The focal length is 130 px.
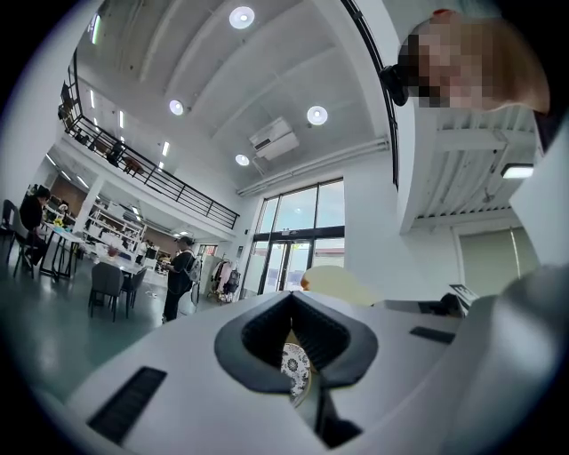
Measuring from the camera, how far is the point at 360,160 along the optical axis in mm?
3370

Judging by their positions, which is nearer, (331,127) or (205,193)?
(331,127)

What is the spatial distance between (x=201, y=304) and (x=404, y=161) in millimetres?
5077

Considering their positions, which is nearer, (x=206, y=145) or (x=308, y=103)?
(x=308, y=103)

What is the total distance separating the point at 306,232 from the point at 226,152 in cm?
479.5

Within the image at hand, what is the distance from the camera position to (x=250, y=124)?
400.2 centimetres

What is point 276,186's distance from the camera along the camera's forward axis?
5.00 metres

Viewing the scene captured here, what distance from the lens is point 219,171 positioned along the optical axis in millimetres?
5267

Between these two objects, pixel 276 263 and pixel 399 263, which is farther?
pixel 276 263

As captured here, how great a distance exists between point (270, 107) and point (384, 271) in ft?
16.95

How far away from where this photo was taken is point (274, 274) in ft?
12.92

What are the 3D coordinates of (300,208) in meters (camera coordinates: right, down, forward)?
(0.454, -0.593, 4.432)

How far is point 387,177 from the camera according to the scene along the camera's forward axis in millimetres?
2752

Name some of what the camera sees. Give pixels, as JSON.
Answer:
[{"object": "bread", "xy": [342, 283]}]

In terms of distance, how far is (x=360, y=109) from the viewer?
109.73 inches

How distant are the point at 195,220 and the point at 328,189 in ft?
15.25

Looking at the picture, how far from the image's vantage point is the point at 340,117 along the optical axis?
3169 millimetres

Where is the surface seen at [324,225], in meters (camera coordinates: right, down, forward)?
(1.064, -0.023, 3.627)
